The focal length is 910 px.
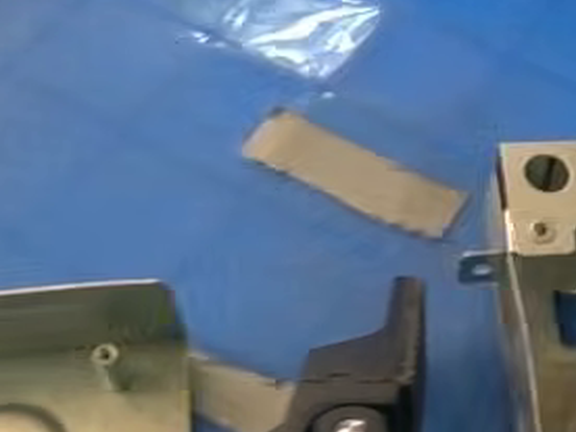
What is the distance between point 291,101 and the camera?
0.27 metres

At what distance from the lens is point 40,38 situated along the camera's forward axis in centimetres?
28.7

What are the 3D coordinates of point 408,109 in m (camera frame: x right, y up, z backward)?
(0.035, 0.030, -0.260)

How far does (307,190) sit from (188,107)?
0.147 feet

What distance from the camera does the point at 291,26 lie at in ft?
0.93

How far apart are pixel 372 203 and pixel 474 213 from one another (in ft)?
0.09

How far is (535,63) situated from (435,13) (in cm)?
3.6

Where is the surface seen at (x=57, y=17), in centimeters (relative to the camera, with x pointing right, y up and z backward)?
(-6.5, 5.7, -29.2)

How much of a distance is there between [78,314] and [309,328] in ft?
0.20

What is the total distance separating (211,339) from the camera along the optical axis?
22.1 centimetres

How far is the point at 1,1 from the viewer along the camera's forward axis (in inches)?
11.73

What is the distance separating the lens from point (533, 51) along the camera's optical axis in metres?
0.27

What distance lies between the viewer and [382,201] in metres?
0.24

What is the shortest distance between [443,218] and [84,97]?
0.11 metres

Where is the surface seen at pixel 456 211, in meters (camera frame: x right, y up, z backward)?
(0.044, 0.001, -0.237)

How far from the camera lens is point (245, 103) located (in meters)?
0.27

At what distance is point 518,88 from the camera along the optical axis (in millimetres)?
262
